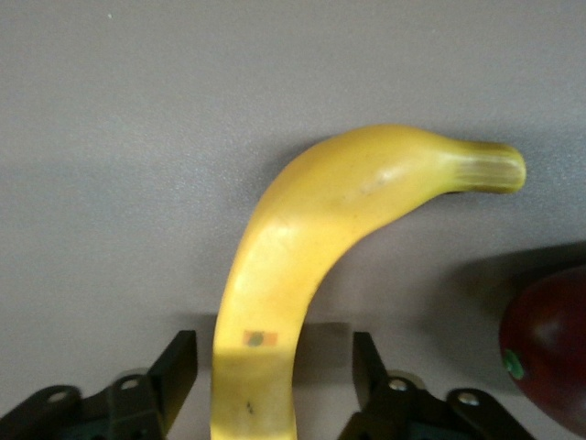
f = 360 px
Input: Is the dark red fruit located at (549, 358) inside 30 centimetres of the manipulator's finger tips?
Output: Yes
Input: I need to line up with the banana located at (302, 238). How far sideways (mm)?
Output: Right by 13 millimetres
